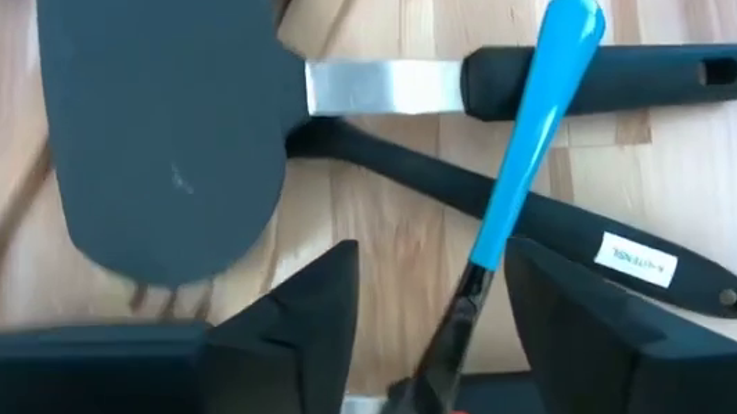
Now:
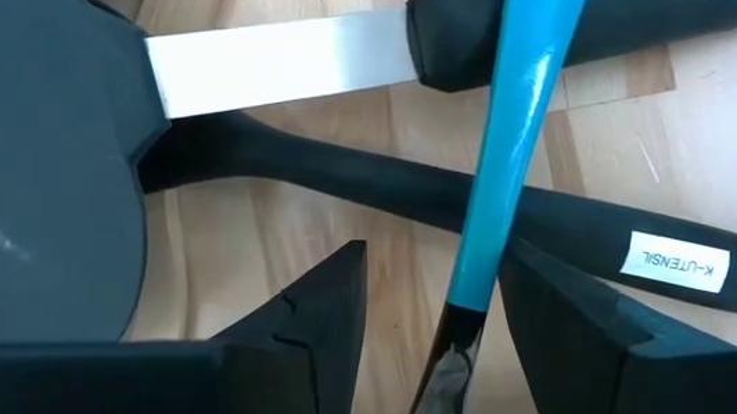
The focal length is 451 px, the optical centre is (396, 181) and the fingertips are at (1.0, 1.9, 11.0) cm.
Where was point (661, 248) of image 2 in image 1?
[625, 247]
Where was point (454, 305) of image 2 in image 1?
[472, 259]
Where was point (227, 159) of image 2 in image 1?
[324, 146]
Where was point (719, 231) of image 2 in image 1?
[672, 243]
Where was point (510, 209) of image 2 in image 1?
[517, 205]
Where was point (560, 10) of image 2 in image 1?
[566, 77]
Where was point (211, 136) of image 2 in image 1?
[316, 130]
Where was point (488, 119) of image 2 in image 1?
[509, 144]
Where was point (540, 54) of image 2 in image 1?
[551, 105]
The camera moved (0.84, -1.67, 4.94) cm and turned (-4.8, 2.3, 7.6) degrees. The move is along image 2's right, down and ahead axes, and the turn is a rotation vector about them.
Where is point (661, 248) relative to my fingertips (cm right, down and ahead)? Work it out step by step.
Match in image 1: (625, 247)
Lens distortion: small
Corrected for the turn = (625, 247) rotated by (4.8, -2.3, -7.6) degrees = (605, 179)
Disparity in y = 179 − 248 = -69 px
Pixels from centre = 179 − 181 = -2 px
Depth = (focal length × move down − pixels from centre × move ahead) / disparity = (451 × (-1.67) − (-2) × 4.94) / (-69) = (-753.17 − (-9.88)) / (-69) = -743.29 / (-69) = 10.8 cm
Right of the camera = (x − centre x) × depth / focal length = (661 − 396) × 10.8 / 451 = 6.3 cm
Down from the camera = (y − centre y) × depth / focal length = (248 − 181) × 10.8 / 451 = 1.6 cm
From the fingertips = (right, down, depth) − fingertips = (6.3, 1.6, 10.8) − (1.0, 1.9, 11.0) = (5.3, -0.3, -0.2) cm
If I closed now, would that point be between the fingertips? no
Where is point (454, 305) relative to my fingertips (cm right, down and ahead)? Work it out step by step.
Match in image 1: (472, 259)
Lens distortion: small
Corrected for the turn = (472, 259) rotated by (4.8, -2.3, -7.6) degrees = (460, 211)
Disparity in y = 211 − 305 = -94 px
Pixels from centre = 211 − 181 = 30 px
Depth = (focal length × move down − pixels from centre × move ahead) / disparity = (451 × (-1.67) − 30 × 4.94) / (-94) = (-753.17 − 148.2) / (-94) = -901.37 / (-94) = 9.6 cm
Right of the camera = (x − centre x) × depth / focal length = (454 − 396) × 9.6 / 451 = 1.2 cm
Down from the camera = (y − centre y) × depth / focal length = (305 − 181) × 9.6 / 451 = 2.6 cm
From the fingertips = (right, down, depth) − fingertips = (1.2, 2.6, 9.6) − (1.0, 1.9, 11.0) = (0.2, 0.7, -1.4) cm
If I closed now, would that point be between the fingertips? yes
